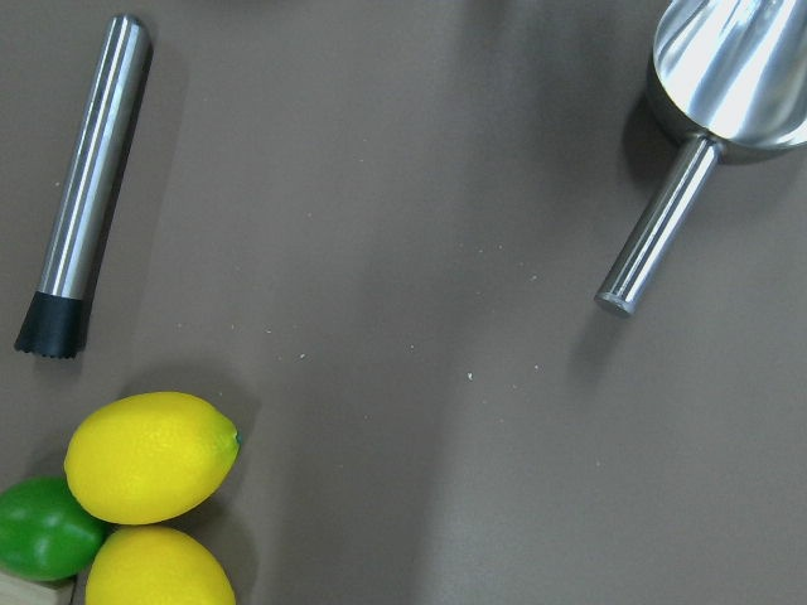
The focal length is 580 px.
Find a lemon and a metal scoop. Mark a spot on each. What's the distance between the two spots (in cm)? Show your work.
Lemon: at (149, 454), depth ≈ 28.8 cm
Metal scoop: at (726, 74), depth ≈ 29.3 cm
Offset across the image ≈ 34.6 cm
Depth offset = 29.3 − 28.8 = 0.5 cm
Straight-line distance = √(offset across the image² + depth offset²) = √(34.6² + 0.5²) = 34.6 cm
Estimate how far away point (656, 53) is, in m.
0.286
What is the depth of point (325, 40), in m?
0.350
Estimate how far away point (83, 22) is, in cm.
36.7
